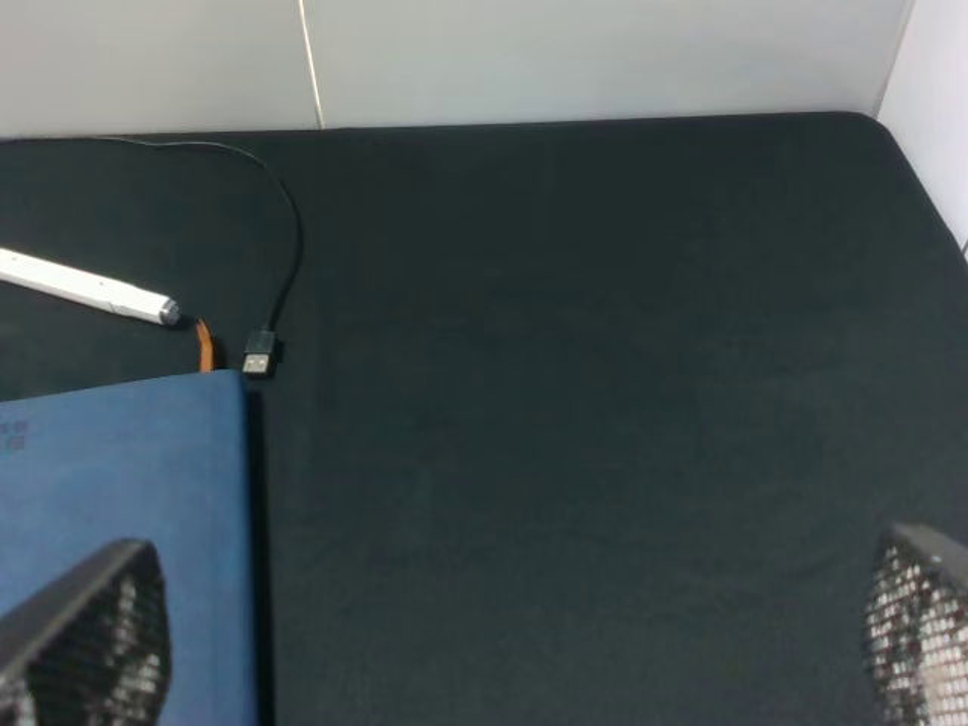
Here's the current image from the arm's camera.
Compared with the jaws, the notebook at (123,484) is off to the left.
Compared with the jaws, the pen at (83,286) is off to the left.
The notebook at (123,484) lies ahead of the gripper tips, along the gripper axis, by 0.246 m.
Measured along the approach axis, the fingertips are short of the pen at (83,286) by 0.380 m.
